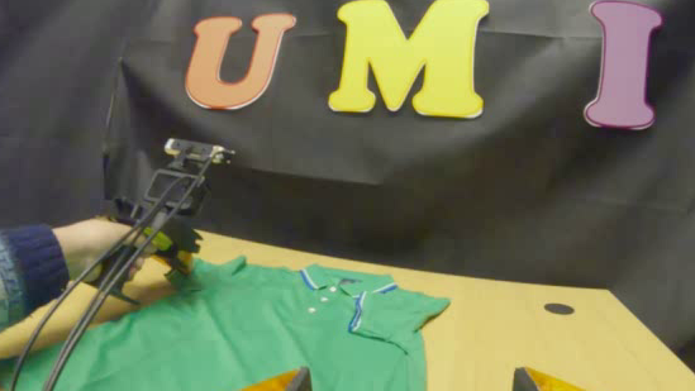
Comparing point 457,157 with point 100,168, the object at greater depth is point 100,168.
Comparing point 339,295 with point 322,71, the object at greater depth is point 322,71.
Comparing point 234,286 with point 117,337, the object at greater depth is point 234,286.
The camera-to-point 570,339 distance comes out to 46.9 centimetres.
